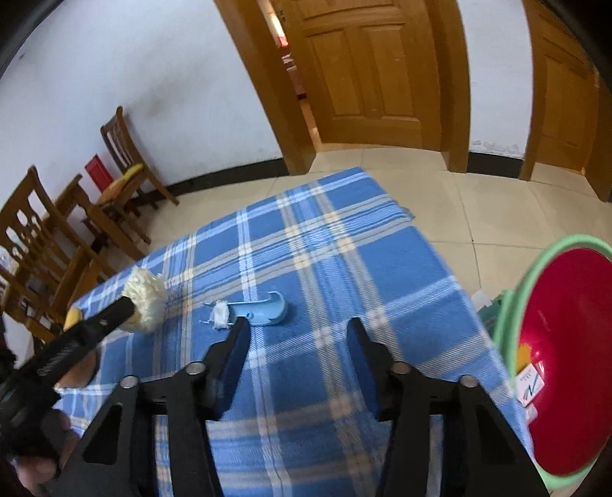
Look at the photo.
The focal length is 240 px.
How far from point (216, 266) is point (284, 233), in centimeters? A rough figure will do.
about 7 cm
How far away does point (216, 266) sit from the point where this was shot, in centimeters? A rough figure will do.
about 22 cm
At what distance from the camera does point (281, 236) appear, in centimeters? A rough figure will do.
about 21 cm
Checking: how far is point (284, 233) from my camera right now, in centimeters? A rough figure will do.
about 22 cm
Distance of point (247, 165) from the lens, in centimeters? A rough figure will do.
about 132 cm
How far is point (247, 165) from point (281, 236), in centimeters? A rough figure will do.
about 127 cm
